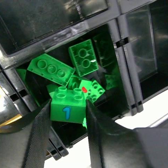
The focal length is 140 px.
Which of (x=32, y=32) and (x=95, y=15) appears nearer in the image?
(x=95, y=15)

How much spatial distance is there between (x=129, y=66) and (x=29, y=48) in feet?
0.368

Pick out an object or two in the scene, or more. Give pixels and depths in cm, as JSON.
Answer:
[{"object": "green brick", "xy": [67, 105], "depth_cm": 12.8}]

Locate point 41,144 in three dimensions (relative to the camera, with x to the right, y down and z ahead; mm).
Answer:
(-34, 49, 109)

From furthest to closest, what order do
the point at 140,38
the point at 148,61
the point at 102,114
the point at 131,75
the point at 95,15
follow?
1. the point at 148,61
2. the point at 140,38
3. the point at 131,75
4. the point at 95,15
5. the point at 102,114

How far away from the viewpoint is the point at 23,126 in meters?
0.076

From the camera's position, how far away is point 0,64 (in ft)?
0.369

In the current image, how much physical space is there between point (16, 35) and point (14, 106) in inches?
3.91

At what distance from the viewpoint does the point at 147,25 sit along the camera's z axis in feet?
0.802

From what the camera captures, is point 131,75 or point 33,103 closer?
point 33,103

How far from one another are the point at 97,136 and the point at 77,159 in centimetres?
25.8

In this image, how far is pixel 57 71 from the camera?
0.629ft

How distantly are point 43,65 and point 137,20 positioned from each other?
0.571 ft

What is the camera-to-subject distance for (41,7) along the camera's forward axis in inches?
6.99

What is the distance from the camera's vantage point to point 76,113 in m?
0.132

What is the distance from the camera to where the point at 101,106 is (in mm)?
248

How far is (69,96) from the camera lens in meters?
0.142

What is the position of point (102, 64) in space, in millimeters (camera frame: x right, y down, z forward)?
(27, -28, 204)
